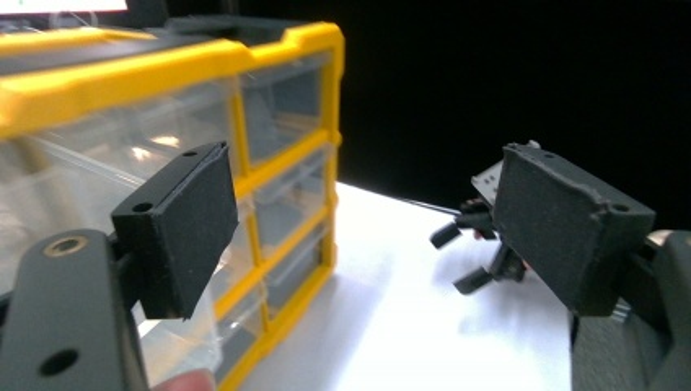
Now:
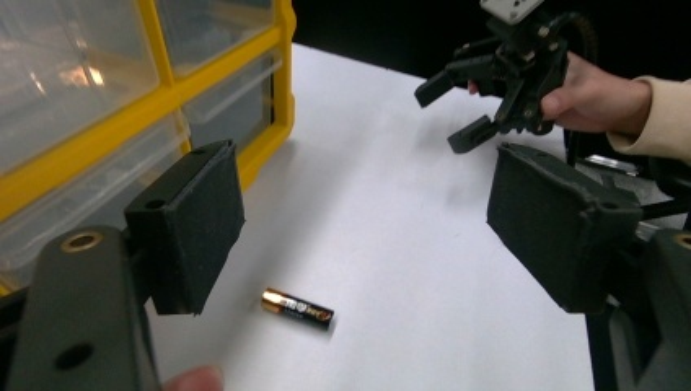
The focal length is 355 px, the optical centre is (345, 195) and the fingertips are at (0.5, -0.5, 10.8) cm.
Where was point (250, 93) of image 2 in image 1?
[306, 256]
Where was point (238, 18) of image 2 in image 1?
[301, 202]
